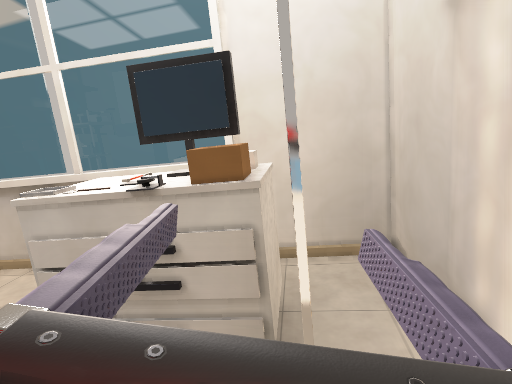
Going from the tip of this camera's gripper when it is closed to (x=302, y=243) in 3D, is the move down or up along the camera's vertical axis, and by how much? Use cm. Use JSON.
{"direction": "down", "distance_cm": 11.9}

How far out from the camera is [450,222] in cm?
140.1

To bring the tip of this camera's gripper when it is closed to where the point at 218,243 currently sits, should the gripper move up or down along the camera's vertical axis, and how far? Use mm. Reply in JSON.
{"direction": "down", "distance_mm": 181}

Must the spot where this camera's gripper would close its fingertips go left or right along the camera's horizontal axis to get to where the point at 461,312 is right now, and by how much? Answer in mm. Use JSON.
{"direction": "right", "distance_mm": 71}

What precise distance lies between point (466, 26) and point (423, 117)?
1.707 feet

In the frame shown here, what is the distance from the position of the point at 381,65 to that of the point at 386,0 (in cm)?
42.0

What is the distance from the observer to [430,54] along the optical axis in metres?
1.475

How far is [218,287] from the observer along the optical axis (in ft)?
4.056

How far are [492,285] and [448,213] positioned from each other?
389 millimetres

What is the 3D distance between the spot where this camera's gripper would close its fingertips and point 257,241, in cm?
100.3

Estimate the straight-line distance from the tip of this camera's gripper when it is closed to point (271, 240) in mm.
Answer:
1256

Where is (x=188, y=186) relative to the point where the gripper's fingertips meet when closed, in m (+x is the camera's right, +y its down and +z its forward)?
(-0.278, -0.050, 0.968)

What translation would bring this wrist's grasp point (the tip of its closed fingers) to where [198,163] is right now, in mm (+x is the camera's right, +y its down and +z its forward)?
(-239, -142, 974)

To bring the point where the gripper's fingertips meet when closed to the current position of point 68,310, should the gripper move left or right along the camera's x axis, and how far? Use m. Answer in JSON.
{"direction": "left", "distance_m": 0.067}

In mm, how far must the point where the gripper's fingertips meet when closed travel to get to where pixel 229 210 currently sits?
984

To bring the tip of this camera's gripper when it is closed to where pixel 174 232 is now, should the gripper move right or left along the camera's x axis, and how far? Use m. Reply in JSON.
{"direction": "left", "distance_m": 0.065}

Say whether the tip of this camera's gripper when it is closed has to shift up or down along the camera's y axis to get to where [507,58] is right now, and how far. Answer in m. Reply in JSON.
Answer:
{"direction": "up", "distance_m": 0.460}

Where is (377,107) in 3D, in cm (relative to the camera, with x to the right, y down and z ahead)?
(90.1, -62.6, 218.4)

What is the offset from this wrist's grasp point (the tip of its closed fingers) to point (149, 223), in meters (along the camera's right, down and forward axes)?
(-0.068, -0.011, -0.043)

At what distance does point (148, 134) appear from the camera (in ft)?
5.056
